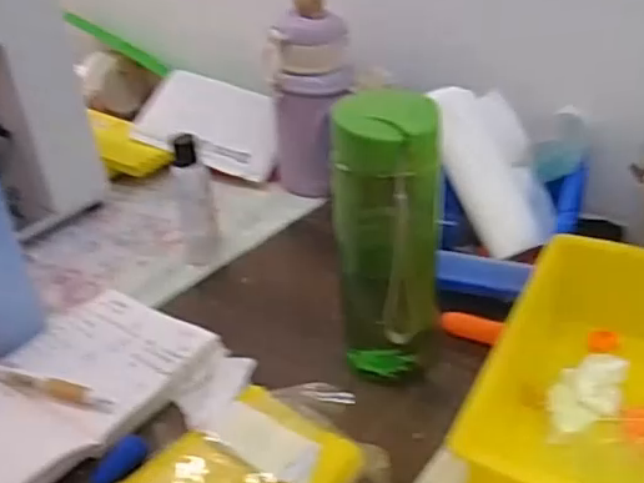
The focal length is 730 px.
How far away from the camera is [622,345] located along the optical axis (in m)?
0.54

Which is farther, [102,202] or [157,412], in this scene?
[102,202]

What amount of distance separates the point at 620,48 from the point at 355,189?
0.29m

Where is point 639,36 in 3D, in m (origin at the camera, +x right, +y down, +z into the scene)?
(0.258, -0.166, 0.589)

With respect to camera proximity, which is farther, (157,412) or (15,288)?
(15,288)

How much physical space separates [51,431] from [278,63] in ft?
1.31

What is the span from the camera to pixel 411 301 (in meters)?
0.48

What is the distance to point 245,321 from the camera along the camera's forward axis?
0.61m

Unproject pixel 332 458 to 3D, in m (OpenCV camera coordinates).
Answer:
(0.005, 0.108, 0.357)

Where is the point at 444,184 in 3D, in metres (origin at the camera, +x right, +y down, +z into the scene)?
(0.104, -0.048, 0.611)

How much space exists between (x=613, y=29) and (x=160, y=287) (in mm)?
446

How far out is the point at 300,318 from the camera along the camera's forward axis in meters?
0.61

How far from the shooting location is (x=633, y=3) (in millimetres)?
582

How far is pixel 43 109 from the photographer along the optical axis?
698 millimetres

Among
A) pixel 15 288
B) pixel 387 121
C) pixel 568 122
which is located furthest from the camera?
pixel 568 122

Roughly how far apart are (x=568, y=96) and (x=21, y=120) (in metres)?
0.50

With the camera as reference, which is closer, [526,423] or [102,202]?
[526,423]

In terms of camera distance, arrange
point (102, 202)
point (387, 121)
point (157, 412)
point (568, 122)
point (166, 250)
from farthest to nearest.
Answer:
point (102, 202)
point (166, 250)
point (568, 122)
point (157, 412)
point (387, 121)

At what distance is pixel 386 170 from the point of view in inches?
17.30

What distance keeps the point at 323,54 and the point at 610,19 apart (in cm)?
26.6

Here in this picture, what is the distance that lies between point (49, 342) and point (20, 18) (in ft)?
0.94

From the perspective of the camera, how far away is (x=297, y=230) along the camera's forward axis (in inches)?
28.90

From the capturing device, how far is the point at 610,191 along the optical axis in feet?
2.13
